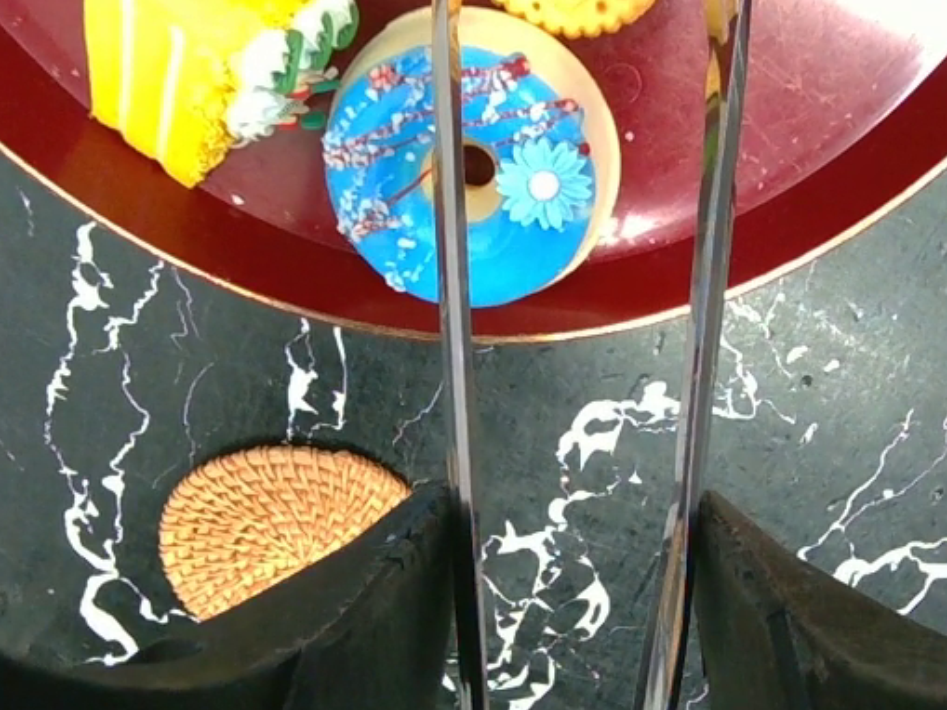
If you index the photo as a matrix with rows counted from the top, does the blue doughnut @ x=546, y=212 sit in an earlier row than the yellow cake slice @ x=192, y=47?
No
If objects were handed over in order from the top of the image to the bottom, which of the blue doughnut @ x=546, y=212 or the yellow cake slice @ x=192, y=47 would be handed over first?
The yellow cake slice
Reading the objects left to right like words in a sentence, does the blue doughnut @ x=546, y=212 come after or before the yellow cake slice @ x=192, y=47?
After
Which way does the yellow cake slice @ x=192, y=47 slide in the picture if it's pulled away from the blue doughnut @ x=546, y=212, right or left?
Left
